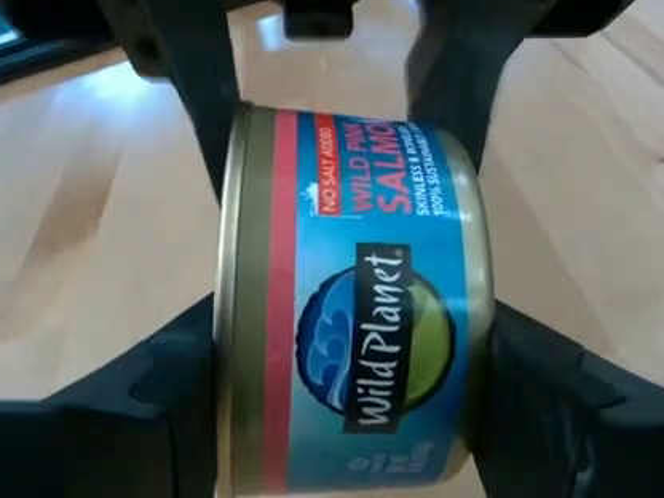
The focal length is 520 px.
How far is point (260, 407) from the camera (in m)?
0.079
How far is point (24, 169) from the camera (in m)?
0.400
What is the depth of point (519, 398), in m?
0.073
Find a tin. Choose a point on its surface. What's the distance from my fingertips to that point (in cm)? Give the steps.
Where the fingertips would meet: at (346, 306), depth ≈ 11.0 cm
Tin: at (355, 304), depth ≈ 8.0 cm
Ahead = object depth - fingertip depth = 8.0 - 11.0 = -3.0 cm
Right of the fingertips ≈ -0.1 cm
Down from the fingertips ≈ -0.5 cm
Total distance = √(ahead² + right² + down²) = √((-3.0)² + (-0.1)² + (-0.5)²) = 3.0 cm
